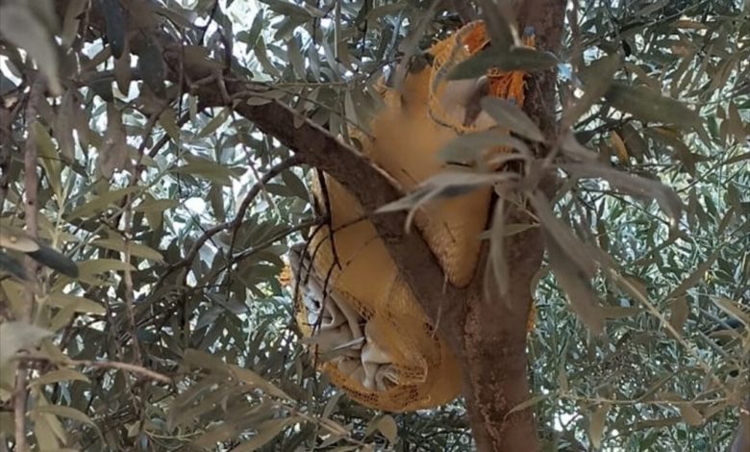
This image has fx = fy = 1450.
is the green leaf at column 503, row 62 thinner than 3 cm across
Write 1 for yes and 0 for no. 1
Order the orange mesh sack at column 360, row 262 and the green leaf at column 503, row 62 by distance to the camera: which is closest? the green leaf
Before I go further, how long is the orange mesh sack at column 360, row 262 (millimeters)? 436 mm
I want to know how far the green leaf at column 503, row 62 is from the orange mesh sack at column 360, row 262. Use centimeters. 62.5 cm
